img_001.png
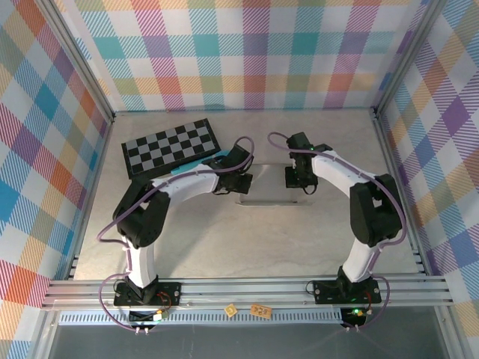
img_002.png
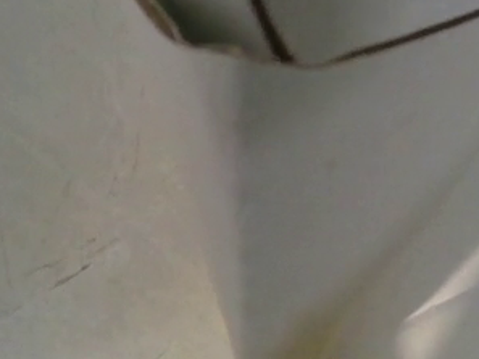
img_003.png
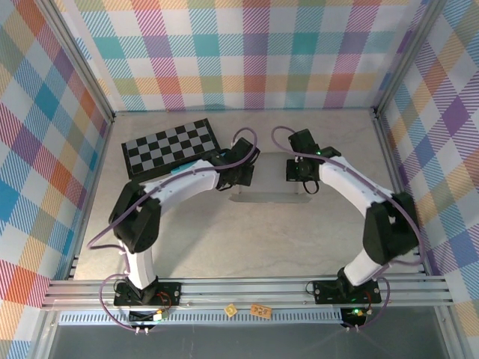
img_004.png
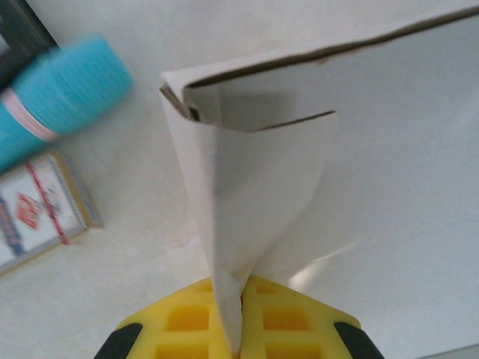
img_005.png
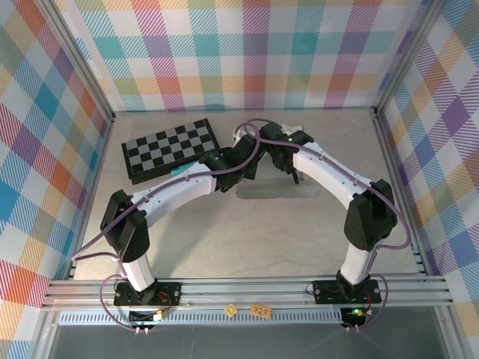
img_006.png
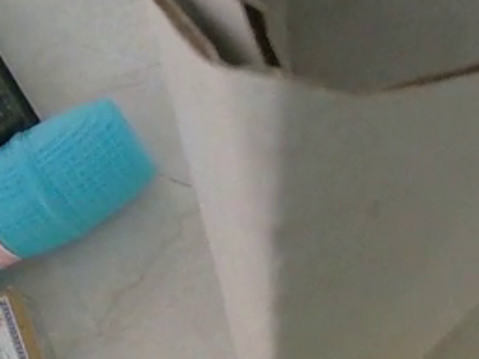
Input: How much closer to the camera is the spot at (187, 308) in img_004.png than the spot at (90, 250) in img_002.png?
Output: 71 mm
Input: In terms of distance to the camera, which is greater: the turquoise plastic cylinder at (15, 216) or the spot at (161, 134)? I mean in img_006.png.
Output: The spot at (161, 134)
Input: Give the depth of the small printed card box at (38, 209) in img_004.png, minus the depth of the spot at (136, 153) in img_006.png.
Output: -94 mm
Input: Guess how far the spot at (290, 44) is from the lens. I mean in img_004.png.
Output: ~219 mm
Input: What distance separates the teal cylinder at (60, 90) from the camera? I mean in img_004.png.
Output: ~171 mm
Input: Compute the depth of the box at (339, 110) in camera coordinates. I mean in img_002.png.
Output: ~133 mm
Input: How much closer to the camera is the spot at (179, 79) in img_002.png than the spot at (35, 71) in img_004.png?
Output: 31 mm
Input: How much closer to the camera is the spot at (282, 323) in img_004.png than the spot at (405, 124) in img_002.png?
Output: 64 mm
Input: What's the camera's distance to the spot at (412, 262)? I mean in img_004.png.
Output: ~152 mm
